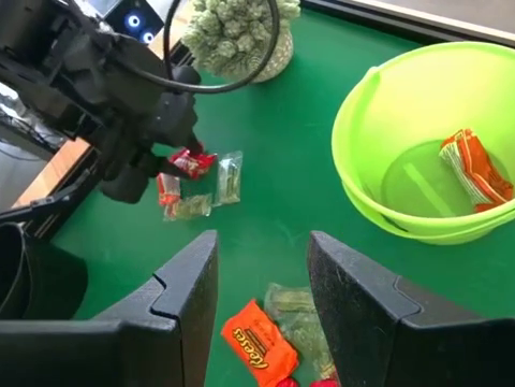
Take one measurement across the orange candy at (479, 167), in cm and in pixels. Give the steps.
Real size ~ 3.3 cm
Edges: (460, 180), (491, 161)
Apparent size = sqrt((491 - 460)**2 + (180 - 161)**2) = 36 px
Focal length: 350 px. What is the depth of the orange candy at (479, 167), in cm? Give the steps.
Depth = focal length * real size / apparent size = 350 * 3.3 / 36 = 32.1 cm
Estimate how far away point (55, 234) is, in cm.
63.2
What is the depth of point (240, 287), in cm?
40.1
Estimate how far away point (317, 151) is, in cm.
42.3
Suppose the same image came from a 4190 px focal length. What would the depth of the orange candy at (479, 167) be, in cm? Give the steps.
Depth = focal length * real size / apparent size = 4190 * 3.3 / 36 = 384.1 cm
